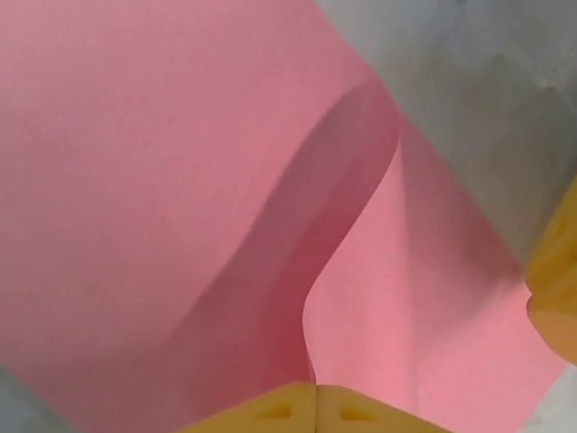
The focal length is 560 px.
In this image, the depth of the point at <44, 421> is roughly 108 mm.
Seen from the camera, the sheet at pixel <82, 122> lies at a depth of 109 mm.
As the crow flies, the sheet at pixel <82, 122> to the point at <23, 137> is 11 mm.
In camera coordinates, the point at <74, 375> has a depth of 109 mm.
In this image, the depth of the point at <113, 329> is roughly 111 mm.
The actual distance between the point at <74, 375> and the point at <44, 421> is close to 10 mm.
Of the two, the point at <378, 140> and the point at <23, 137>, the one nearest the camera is the point at <23, 137>.
